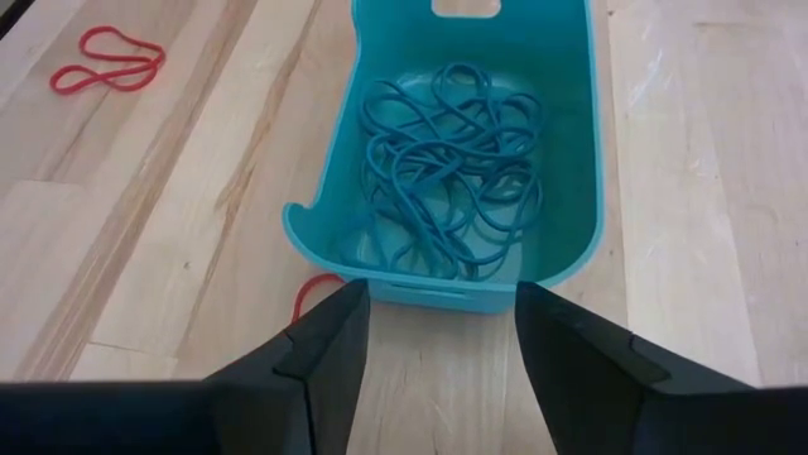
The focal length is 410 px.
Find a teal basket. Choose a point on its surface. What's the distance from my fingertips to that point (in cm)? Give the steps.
Where the fingertips would meet: at (444, 301), depth ≈ 10.9 cm
Teal basket: at (532, 46), depth ≈ 20.2 cm
Forward = object depth - fingertip depth = 20.2 - 10.9 = 9.3 cm
Right of the fingertips ≈ 5.3 cm
Down from the fingertips ≈ -11.1 cm
Distance = sqrt(forward^2 + right^2 + down^2) = sqrt(9.3^2 + 5.3^2 + (-11.1)^2) = 15.4 cm
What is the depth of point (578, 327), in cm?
7.9
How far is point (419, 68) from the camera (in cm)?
22.7
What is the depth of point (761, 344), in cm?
16.0
